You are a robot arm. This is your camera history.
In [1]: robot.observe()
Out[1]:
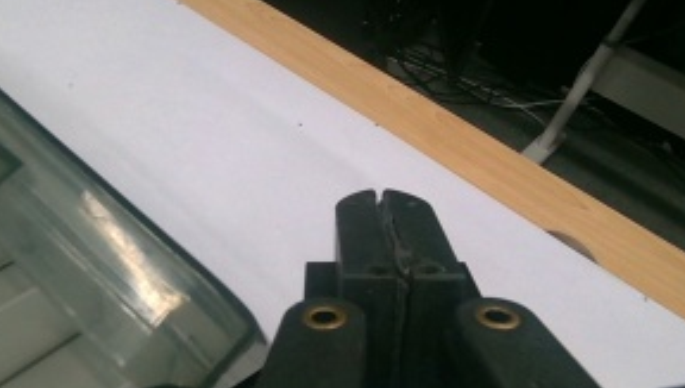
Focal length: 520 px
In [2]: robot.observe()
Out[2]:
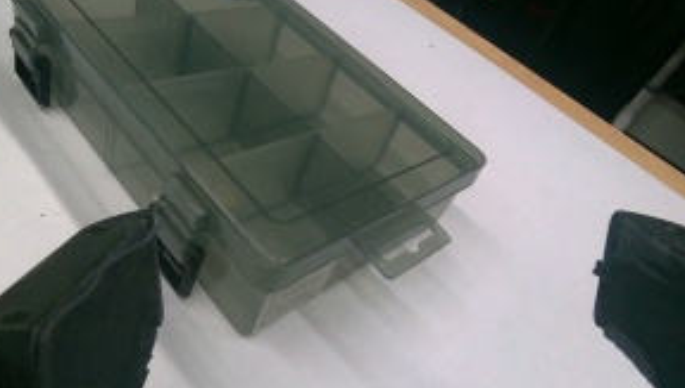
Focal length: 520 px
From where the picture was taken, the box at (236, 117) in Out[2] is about 25.2 cm away.
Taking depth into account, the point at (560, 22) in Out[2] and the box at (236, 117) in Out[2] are 150.5 cm apart.
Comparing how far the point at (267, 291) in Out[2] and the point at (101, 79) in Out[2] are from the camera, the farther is the point at (101, 79) in Out[2].
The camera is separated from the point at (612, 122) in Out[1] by 188.1 cm.
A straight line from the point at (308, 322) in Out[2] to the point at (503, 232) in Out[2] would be 13.7 cm long.
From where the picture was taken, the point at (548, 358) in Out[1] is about 6.1 cm away.
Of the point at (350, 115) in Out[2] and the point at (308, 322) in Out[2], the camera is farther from the point at (350, 115) in Out[2].
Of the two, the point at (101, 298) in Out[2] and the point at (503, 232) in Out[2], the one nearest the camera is the point at (101, 298) in Out[2].
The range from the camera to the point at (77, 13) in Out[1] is 37.6 cm.
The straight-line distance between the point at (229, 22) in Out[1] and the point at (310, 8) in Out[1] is 116.9 cm.
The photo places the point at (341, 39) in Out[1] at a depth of 158.0 cm.
